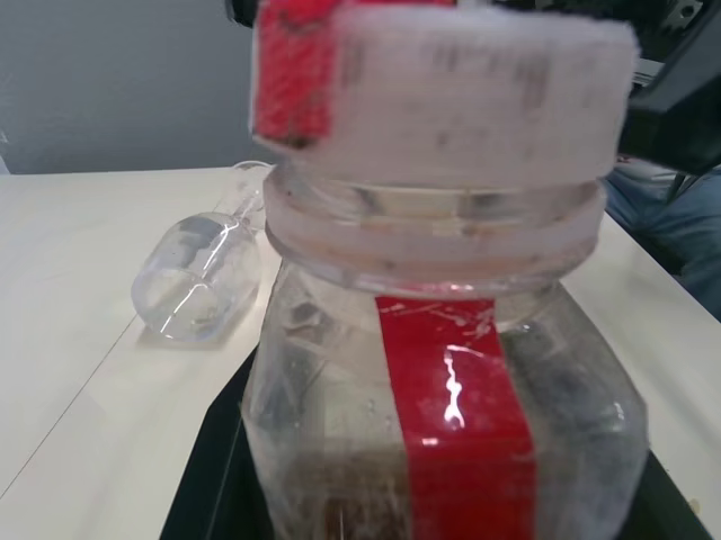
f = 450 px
How far off is the spot at 696,443 from whoever took this picture? Answer: 23.6 centimetres
depth from camera for the spot at 704,333 Answer: 30.2 centimetres
Let me know the depth of the spot at 295,55. Answer: 9.1 centimetres
in the picture how much farther away the spot at 11,321 is than the spot at 25,428 Answer: 9.0 centimetres
What's the distance from my viewpoint to the spot at 34,338? Answer: 33.4 centimetres
